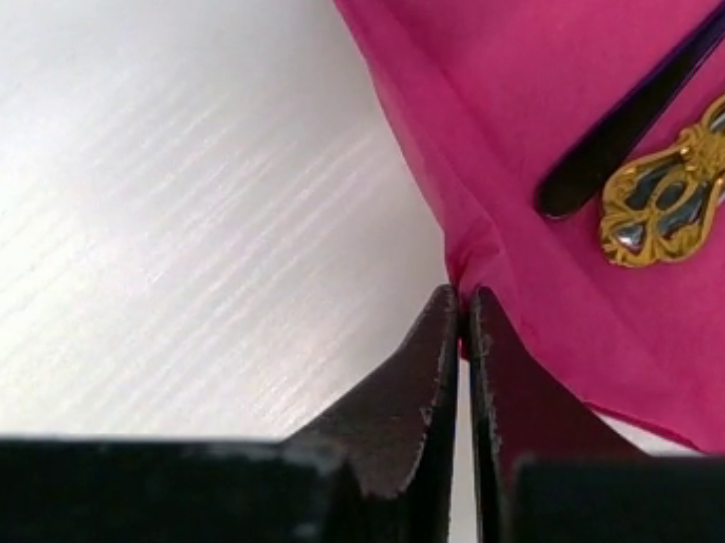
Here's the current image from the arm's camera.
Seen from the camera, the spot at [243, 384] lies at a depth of 19.8 cm.
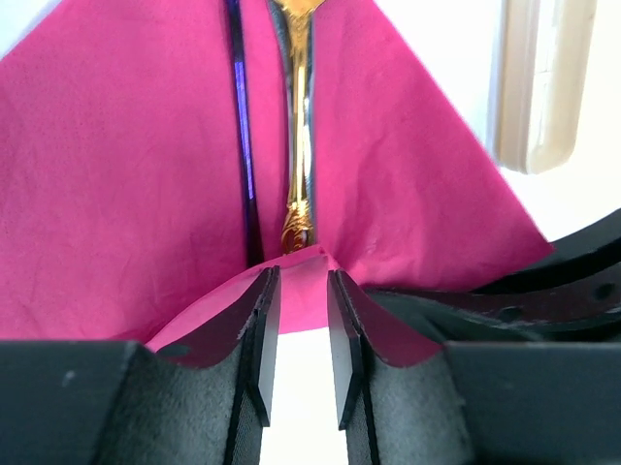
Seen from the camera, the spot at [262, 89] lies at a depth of 15.6 cm.
